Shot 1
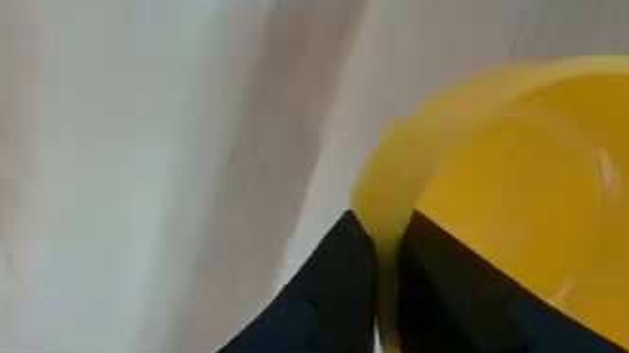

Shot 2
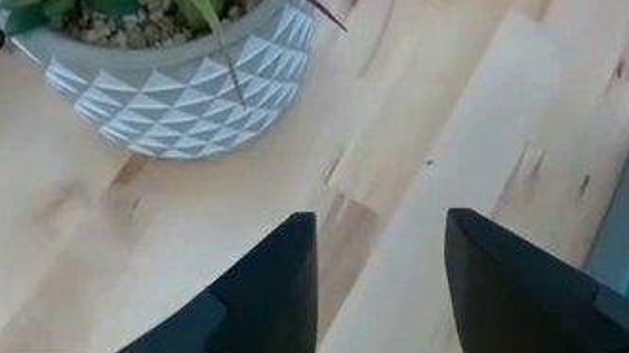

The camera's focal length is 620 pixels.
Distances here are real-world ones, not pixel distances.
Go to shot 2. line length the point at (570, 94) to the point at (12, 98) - 12.3 inches
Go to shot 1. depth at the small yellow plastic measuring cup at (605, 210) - 5.4 inches
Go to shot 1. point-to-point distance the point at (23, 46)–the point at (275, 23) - 3.2 inches
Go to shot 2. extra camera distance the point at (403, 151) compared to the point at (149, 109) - 3.8 inches
